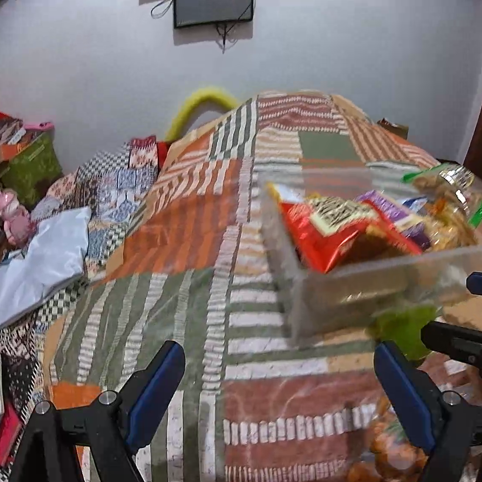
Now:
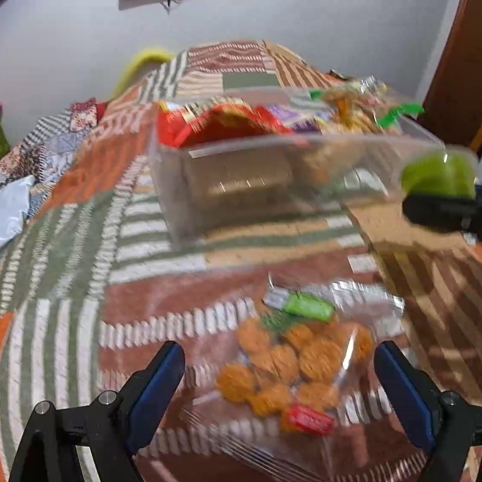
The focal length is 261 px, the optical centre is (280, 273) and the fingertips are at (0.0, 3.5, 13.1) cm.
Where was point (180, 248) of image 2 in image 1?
[298, 347]
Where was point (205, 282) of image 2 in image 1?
[329, 386]
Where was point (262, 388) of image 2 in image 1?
[387, 479]
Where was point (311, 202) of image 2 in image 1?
[411, 300]
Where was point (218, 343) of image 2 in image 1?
[346, 442]
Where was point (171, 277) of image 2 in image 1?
[295, 379]
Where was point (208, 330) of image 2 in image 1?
[336, 431]
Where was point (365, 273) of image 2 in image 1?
[457, 374]
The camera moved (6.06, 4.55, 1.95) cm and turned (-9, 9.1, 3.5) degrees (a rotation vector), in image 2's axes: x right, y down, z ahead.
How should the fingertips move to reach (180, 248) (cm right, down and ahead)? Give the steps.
Same point in image 1: (298, 347)
Lens distortion: too large to triangulate
Estimated depth ~ 18.4 cm
Right of the camera ~ -7.5 cm
Down from the camera ~ -1.8 cm
Offset = (right, down, depth) - fingertips = (-7.5, -1.8, 18.4) - (0.0, 3.5, 13.1) = (-7.5, -5.3, 5.3) cm
Between the fingers? no
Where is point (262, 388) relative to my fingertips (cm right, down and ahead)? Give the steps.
Same point in image 1: (387, 479)
Lens distortion: too large to triangulate
Estimated depth ~ 11.6 cm
Right of the camera ~ -0.9 cm
Down from the camera ~ 5.5 cm
Offset = (right, down, depth) - fingertips = (-0.9, 5.5, 11.6) - (0.0, 3.5, 13.1) = (-0.9, 2.0, -1.5) cm
Between the fingers? maybe
